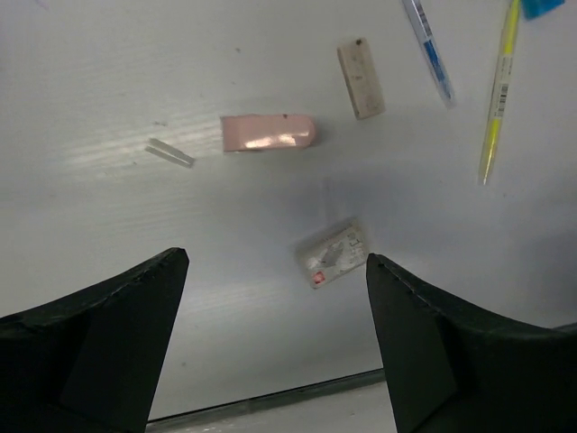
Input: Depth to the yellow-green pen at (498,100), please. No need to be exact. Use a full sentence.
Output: Along the camera's viewing axis, the yellow-green pen at (498,100) is 28cm out.
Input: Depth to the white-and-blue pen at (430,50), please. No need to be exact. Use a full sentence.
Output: Along the camera's viewing axis, the white-and-blue pen at (430,50) is 26cm out.
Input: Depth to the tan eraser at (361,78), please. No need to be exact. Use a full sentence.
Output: Along the camera's viewing axis, the tan eraser at (361,78) is 26cm out.
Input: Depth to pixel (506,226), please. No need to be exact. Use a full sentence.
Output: Along the camera's viewing axis, pixel (506,226) is 30cm out.
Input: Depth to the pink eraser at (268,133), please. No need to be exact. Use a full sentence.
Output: Along the camera's viewing axis, the pink eraser at (268,133) is 23cm out.
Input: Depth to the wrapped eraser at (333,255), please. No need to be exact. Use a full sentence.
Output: Along the camera's viewing axis, the wrapped eraser at (333,255) is 27cm out.
